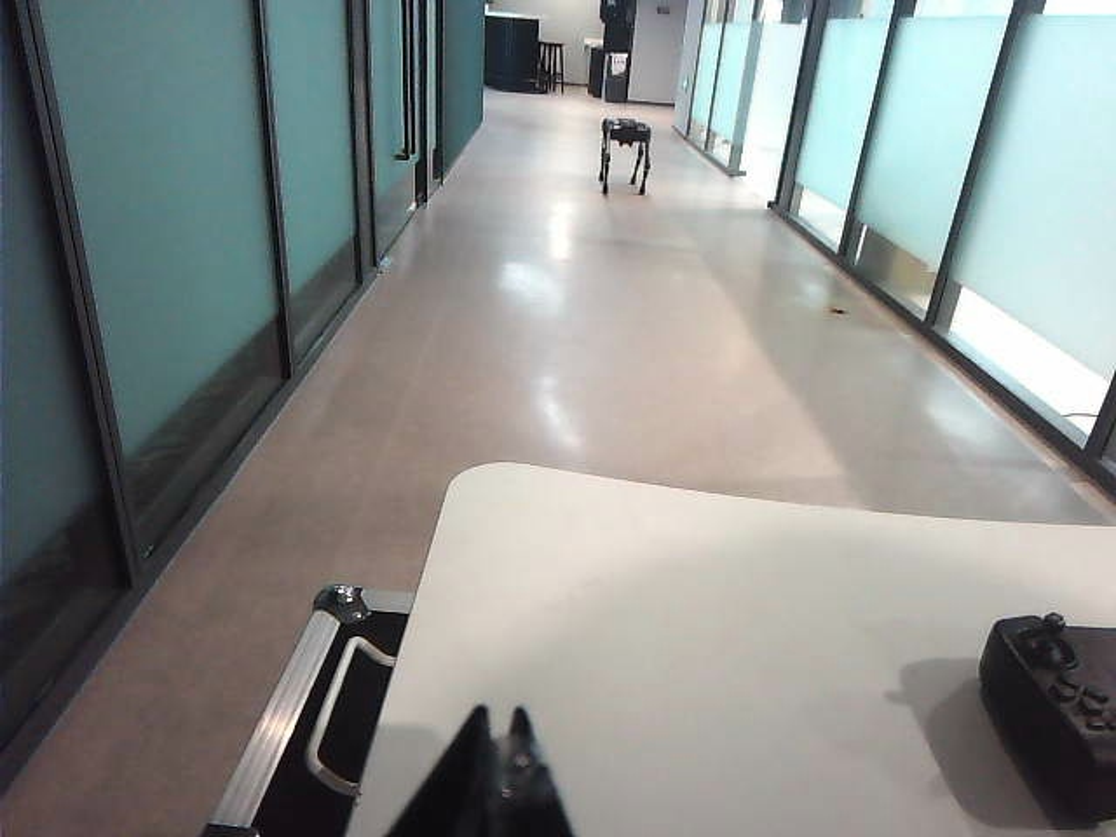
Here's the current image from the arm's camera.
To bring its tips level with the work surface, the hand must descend 23 centimetres.
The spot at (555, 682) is 0 centimetres above the work surface.
